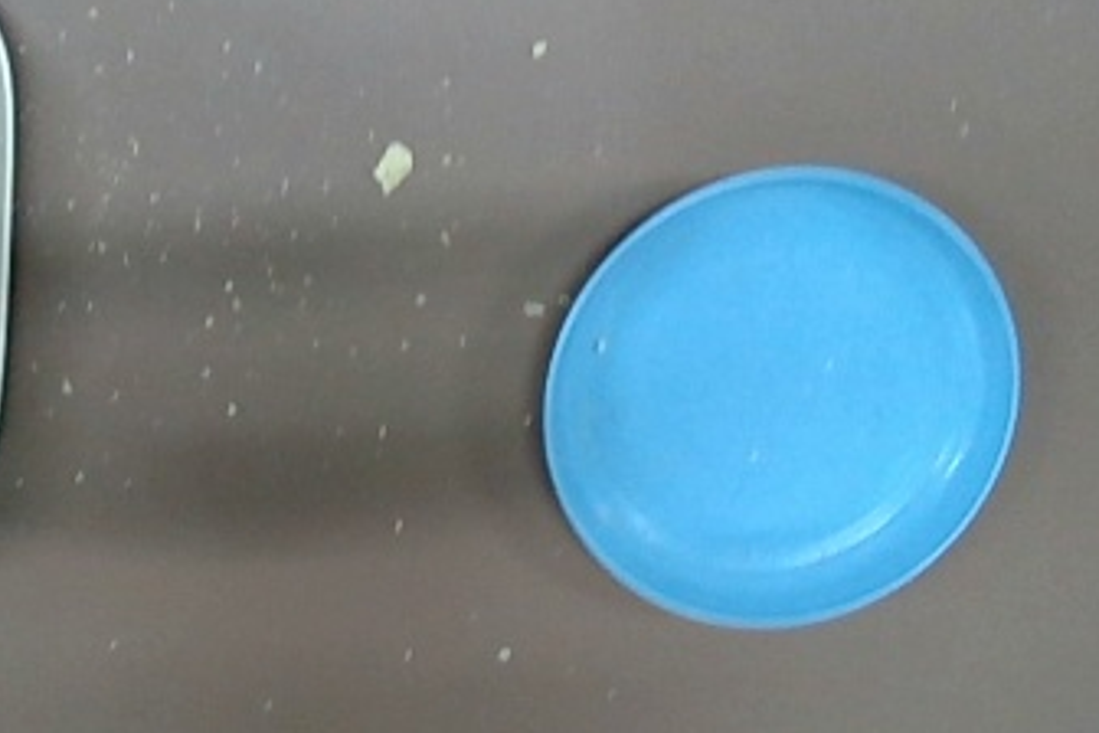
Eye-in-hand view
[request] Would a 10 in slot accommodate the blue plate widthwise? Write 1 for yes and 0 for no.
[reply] 1
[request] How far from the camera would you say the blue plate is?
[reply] ~21.2 in.
